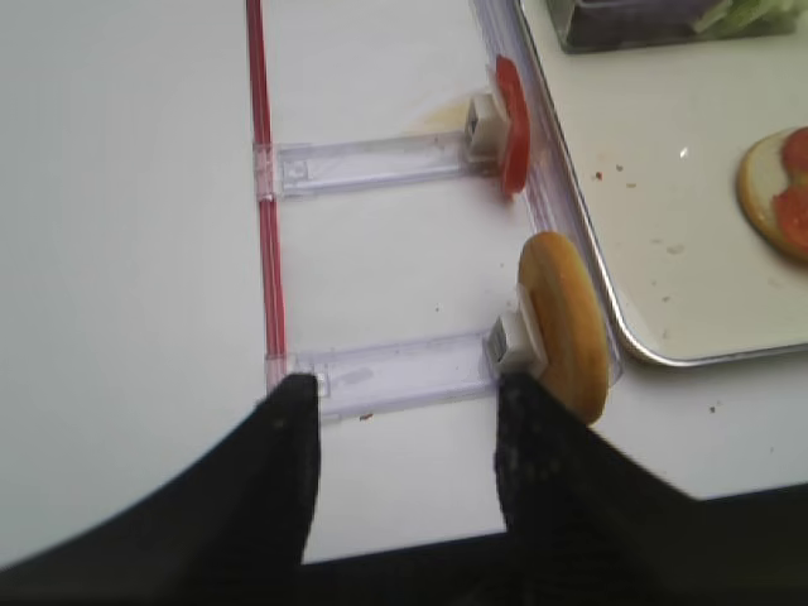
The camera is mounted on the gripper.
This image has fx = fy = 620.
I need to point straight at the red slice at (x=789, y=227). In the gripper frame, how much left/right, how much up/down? right: 227 millimetres and down: 38 millimetres
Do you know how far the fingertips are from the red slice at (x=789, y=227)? 336 millimetres
